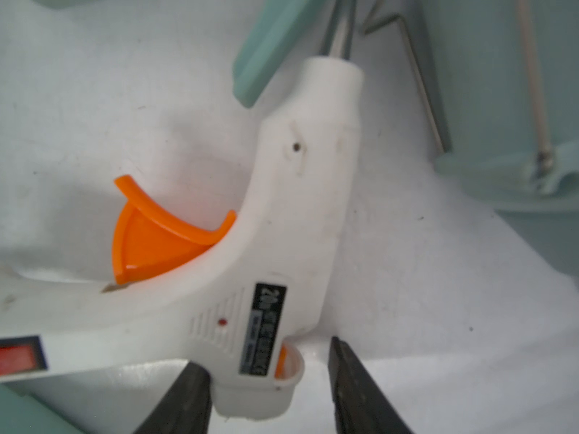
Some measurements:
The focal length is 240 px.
Would the white glue gun @ (x=286, y=210) be more than 100 mm from the camera in this shot? (yes/no)
=> No.
Could you tell me how far apart the surface at (x=391, y=122) and the white glue gun @ (x=286, y=210) really are, in mm?
=> 47 mm.
Which is closer to the camera if you compare the surface at (x=459, y=154) and the surface at (x=24, y=409)?
=> The surface at (x=459, y=154).
What's the depth of the surface at (x=270, y=222) in this frame, in mm?
=> 63 mm.
what is distance of the surface at (x=50, y=48) to the camera
Give it in mm.
=> 72 mm.
